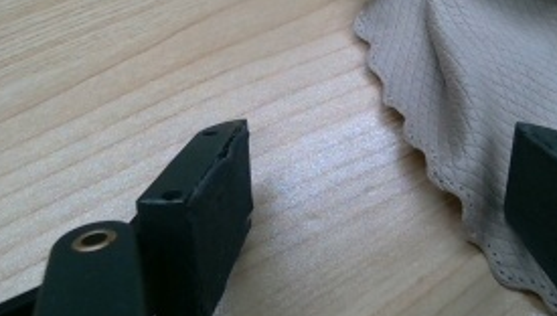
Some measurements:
less depth (pixel (165, 5) vs pixel (501, 71)):
Pixel (501, 71)
pixel (323, 29) camera range:
133 millimetres
depth reading for pixel (169, 132):
122 millimetres
pixel (203, 84) camera range:
128 millimetres
